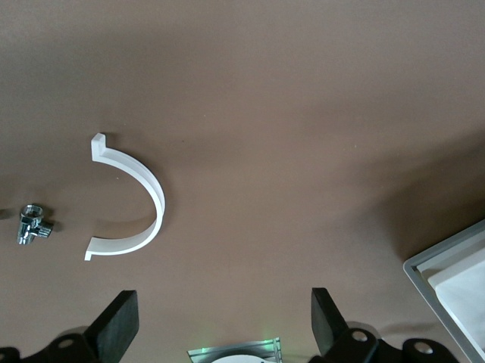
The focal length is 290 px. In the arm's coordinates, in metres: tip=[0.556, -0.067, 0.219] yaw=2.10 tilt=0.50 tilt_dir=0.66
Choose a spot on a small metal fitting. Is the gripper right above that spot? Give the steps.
Small metal fitting: at (30, 225)
Spot straight below the gripper: (221, 133)
Gap right in the picture ≈ -0.258 m
Gap up in the picture ≈ -0.111 m
Picture right, in the arm's axes = (cos(yaw), sin(yaw)) = (cos(2.10), sin(2.10)) = (-0.505, 0.863)
Picture up, in the arm's axes = (-sin(yaw), cos(yaw)) = (-0.863, -0.505)
Move = gap right · picture right + gap up · picture up = -0.258 · (-0.505, 0.863) + (-0.111) · (-0.863, -0.505) = (0.226, -0.167) m
New position = tip + move = (0.556, -0.067) + (0.226, -0.167) = (0.782, -0.234) m
Length of the move = √(0.226² + (-0.167)²) = 0.281 m
Lined up (within 0.02 m)? 0.281 ≥ 0.02, so no
